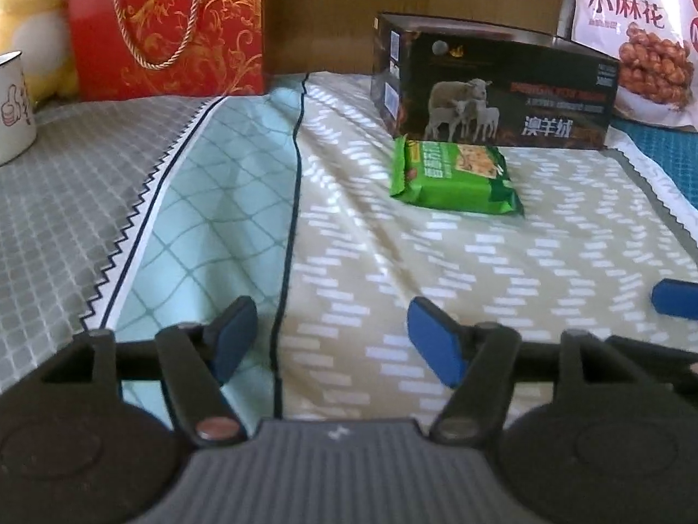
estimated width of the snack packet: 7 cm
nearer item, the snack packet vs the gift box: the snack packet
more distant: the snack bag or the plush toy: the snack bag
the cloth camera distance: 19 cm
